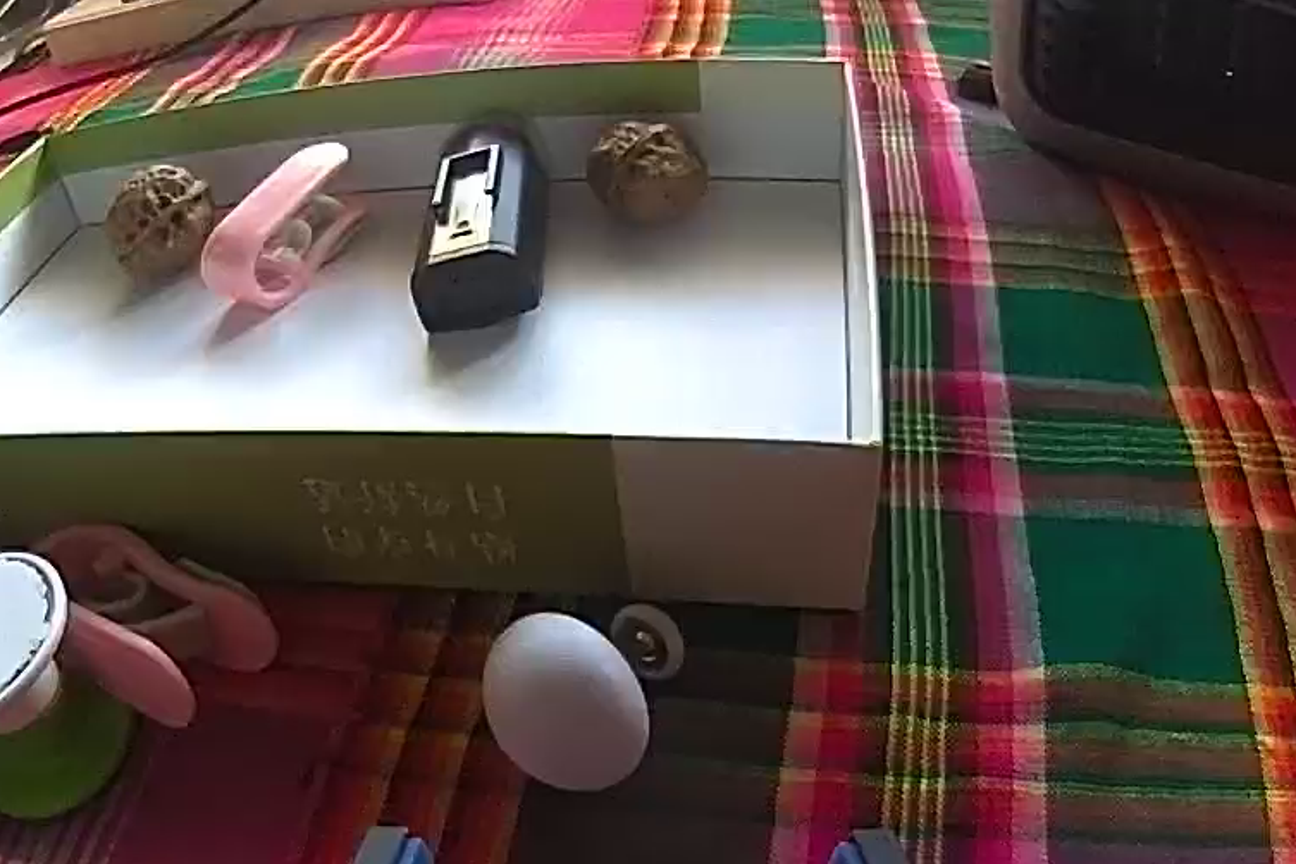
(1) what depth is the white egg at column 565, row 706 at
1) 138 millimetres
2) 249 millimetres
Solution: 1
(2) I want the one farther from the camera, the shallow green-and-white box at column 594, row 456 or the brown wicker ball at column 651, row 178.
1) the shallow green-and-white box
2) the brown wicker ball
Solution: 2
(3) From the shallow green-and-white box at column 594, row 456, how far is the white egg at column 565, row 706?
1) 36 millimetres
2) 22 millimetres
3) 58 millimetres
4) 94 millimetres
Solution: 1
(4) open gripper how much for the white egg at column 565, row 706?
1) 25 millimetres
2) 46 millimetres
Solution: 1
